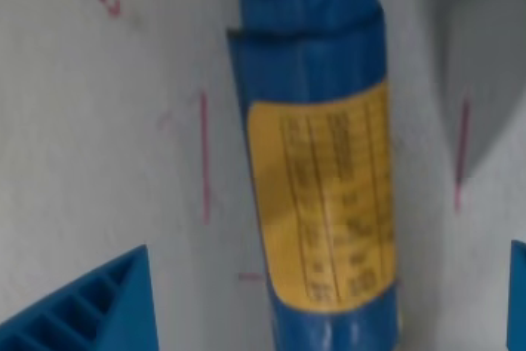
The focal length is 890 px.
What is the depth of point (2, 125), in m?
0.224
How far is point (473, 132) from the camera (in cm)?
22.6
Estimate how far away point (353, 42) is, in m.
0.181
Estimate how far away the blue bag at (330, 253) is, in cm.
21.1
